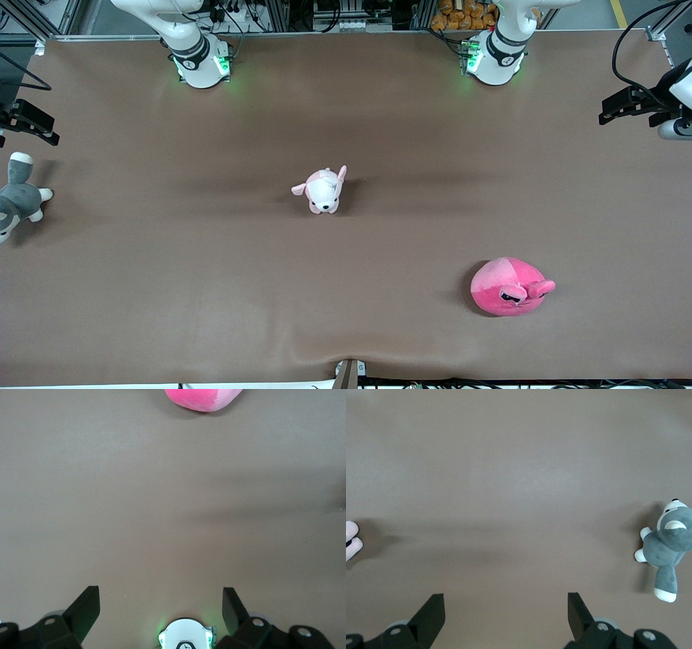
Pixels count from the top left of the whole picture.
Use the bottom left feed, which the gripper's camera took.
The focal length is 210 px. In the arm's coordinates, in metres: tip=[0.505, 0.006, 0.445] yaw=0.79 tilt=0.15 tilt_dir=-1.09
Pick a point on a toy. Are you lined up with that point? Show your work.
Toy: pixel (203, 399)
Where the gripper would land: (177, 507)
Error right in the picture ≈ 0.058 m
Error up in the picture ≈ 0.243 m
Picture right, in the arm's axes = (cos(yaw), sin(yaw)) = (cos(0.79), sin(0.79)) = (0.704, 0.710)
Picture up, in the arm's axes = (-sin(yaw), cos(yaw)) = (-0.710, 0.704)
Move = error right · picture right + error up · picture up = 0.058 · (0.704, 0.710) + 0.243 · (-0.710, 0.704) = (-0.132, 0.212) m
Target = tip + move = (0.505, 0.006) + (-0.132, 0.212) = (0.373, 0.218) m
Distance to move = √((-0.132)² + 0.212²) = 0.250 m
Lined up (within 0.02 m)? 0.250 ≥ 0.02, so no
